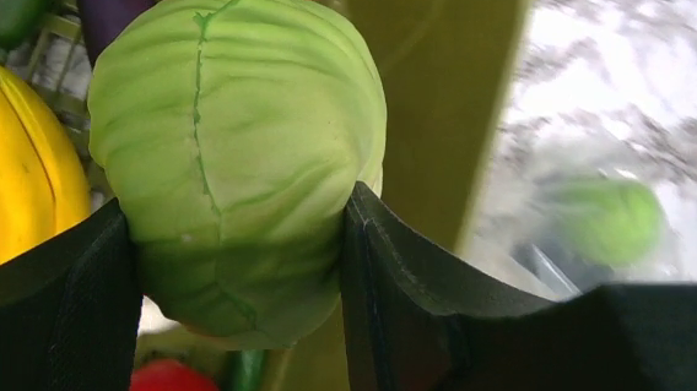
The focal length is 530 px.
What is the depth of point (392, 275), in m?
0.09
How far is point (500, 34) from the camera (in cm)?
22.7
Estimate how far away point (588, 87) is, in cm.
44.8
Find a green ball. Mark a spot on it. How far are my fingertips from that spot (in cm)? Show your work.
Where the fingertips would meet: pixel (246, 191), depth ≈ 14.9 cm
Green ball: pixel (612, 216), depth ≈ 38.0 cm
Ahead = object depth − fingertip depth = 38.0 − 14.9 = 23.1 cm
Right of the fingertips ≈ 25.3 cm
Down from the fingertips ≈ 4.7 cm
Total distance = √(ahead² + right² + down²) = √(23.1² + 25.3² + 4.7²) = 34.6 cm
